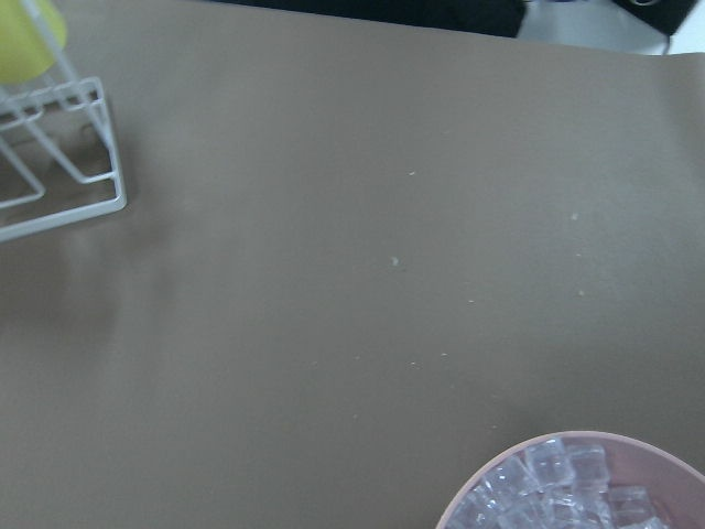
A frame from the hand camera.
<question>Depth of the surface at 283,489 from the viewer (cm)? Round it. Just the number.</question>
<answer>35</answer>
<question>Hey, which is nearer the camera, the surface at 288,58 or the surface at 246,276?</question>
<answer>surface at 246,276</answer>
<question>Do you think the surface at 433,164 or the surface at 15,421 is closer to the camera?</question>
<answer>surface at 15,421</answer>
